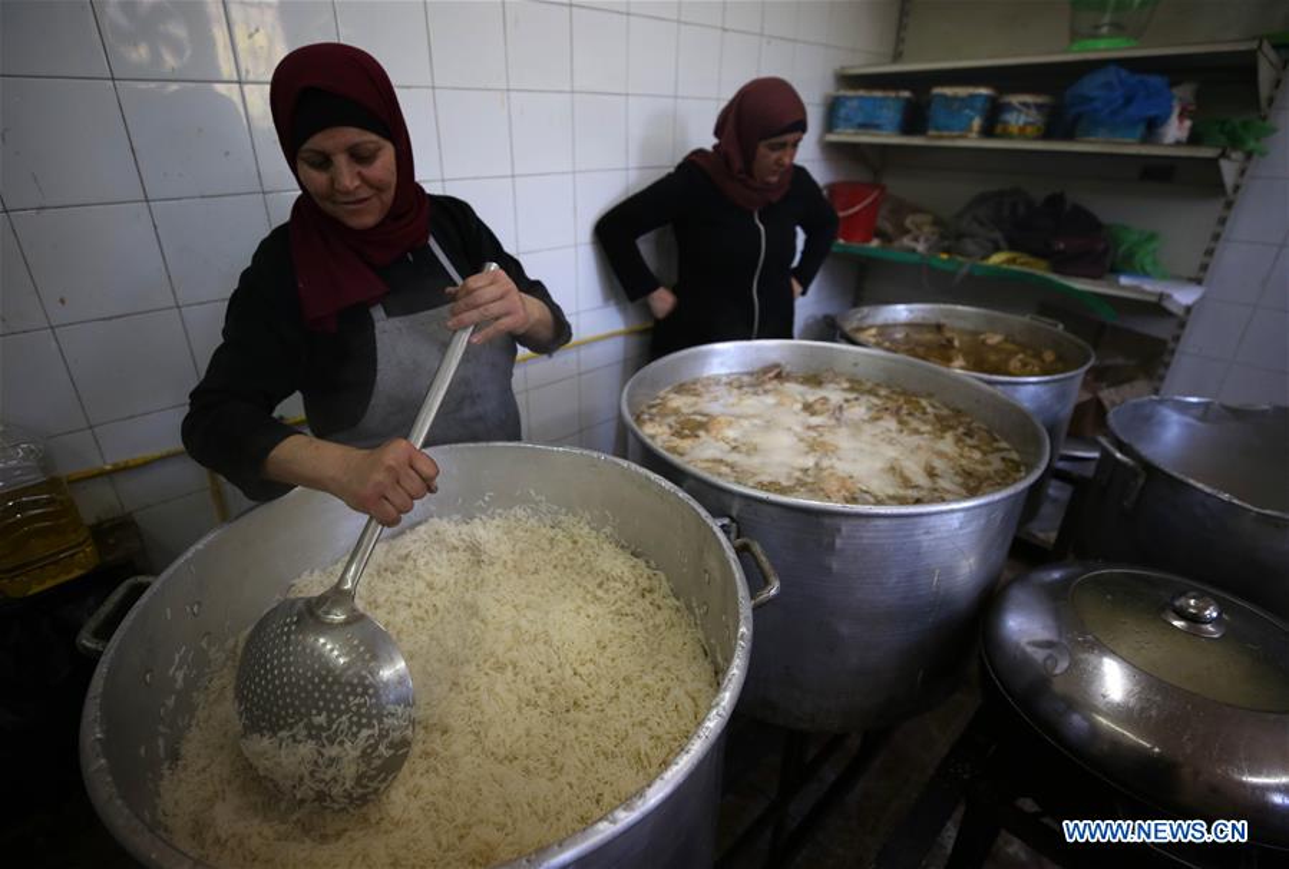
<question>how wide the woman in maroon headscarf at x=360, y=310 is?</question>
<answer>Around 17.5 inches.</answer>
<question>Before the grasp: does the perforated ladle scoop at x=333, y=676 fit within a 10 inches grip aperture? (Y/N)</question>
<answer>Y.</answer>
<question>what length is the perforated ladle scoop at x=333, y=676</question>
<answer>Around 22.6 inches.</answer>
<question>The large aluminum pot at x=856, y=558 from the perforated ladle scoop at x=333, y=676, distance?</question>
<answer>Around 24.0 inches.</answer>
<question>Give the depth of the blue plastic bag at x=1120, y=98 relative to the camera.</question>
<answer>Around 69.2 inches.</answer>
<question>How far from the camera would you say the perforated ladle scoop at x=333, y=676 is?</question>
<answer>Around 29.6 inches.</answer>
